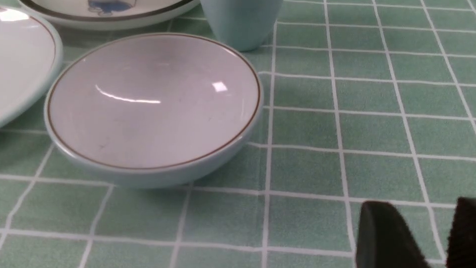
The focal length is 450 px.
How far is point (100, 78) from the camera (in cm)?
30.7
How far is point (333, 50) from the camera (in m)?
0.392
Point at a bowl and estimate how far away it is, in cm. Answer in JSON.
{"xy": [153, 104], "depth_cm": 32.9}
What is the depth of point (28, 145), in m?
0.302
